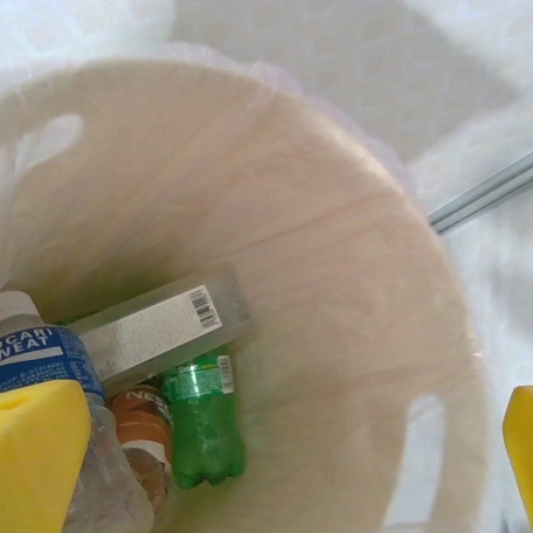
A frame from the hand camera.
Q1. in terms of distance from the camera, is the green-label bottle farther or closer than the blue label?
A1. Farther.

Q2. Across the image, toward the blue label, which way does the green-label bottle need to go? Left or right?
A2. Left.

